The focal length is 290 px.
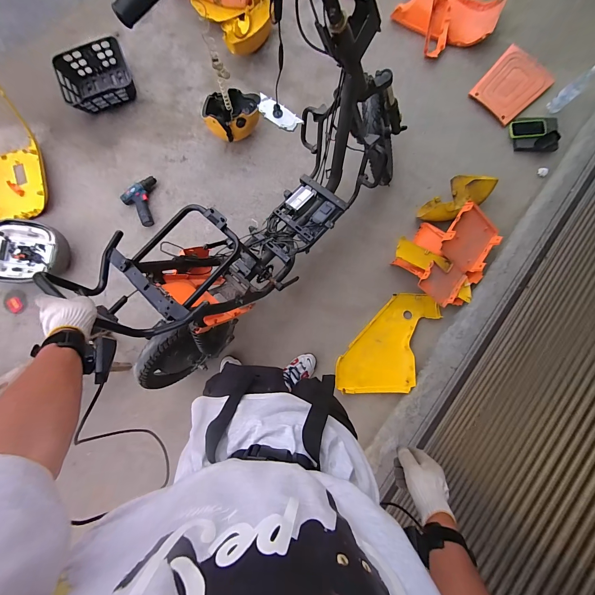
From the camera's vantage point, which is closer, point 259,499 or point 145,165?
point 259,499

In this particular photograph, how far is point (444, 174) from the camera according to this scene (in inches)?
52.12

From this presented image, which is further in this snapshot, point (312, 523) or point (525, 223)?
point (525, 223)

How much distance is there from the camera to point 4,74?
1493 millimetres

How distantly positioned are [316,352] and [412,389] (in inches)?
17.11

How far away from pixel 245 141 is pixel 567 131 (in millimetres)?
1499

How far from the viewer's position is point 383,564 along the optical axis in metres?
0.26

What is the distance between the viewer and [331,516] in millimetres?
273

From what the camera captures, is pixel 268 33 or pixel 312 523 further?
pixel 268 33

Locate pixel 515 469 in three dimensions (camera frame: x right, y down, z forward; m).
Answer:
(0.561, 0.443, 0.741)

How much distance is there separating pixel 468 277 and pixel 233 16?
5.415 ft

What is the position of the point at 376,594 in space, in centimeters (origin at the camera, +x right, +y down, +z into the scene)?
(5.9, 22.3, 21.6)

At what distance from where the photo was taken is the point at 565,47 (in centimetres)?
135.3

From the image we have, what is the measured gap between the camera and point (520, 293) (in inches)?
44.87

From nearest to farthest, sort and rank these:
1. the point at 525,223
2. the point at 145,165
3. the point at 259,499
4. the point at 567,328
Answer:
1. the point at 259,499
2. the point at 567,328
3. the point at 525,223
4. the point at 145,165

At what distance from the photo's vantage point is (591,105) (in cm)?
130.7

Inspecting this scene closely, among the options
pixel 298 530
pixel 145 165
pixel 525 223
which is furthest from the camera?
pixel 145 165

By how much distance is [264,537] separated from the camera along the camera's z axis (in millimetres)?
229

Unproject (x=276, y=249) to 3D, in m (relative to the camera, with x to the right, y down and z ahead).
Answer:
(-0.079, -0.178, 1.058)

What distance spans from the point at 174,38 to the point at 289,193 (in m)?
1.09

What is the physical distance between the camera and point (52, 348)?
39.9 centimetres

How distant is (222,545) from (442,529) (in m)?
0.40

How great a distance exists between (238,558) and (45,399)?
0.908 feet
